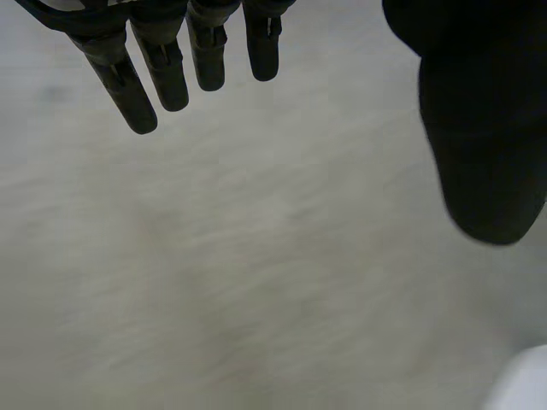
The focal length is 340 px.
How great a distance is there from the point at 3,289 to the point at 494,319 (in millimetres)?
1026

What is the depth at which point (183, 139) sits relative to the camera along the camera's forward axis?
0.76m

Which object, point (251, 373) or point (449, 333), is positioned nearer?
point (251, 373)

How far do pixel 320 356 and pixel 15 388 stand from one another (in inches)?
19.18

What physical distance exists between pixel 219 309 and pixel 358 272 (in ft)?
1.06

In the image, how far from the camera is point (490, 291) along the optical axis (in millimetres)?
857

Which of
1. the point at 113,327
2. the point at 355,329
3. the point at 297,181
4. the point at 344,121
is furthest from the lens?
the point at 344,121

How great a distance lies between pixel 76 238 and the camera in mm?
593

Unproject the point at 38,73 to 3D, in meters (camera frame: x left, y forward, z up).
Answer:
(0.510, 0.717, 0.291)

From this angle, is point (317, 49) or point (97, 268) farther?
point (317, 49)

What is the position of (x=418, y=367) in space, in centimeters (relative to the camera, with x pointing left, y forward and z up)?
(-30.2, 69.7, -33.5)

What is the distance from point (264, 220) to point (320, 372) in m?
0.32

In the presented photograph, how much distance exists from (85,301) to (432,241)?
0.80 metres

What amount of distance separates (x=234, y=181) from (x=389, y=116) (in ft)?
1.90

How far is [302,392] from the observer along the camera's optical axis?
60.3 centimetres

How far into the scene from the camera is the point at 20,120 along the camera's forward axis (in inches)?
25.82

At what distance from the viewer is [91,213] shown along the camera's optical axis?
621 millimetres

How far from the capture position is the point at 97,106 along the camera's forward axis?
72.7 centimetres

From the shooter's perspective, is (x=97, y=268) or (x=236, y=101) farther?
(x=236, y=101)

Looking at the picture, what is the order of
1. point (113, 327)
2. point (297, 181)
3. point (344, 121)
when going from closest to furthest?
1. point (113, 327)
2. point (297, 181)
3. point (344, 121)

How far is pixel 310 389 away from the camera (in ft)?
2.00

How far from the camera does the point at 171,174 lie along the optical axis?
71.1cm

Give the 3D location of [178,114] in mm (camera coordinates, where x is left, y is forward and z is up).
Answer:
(226, 788, 221)
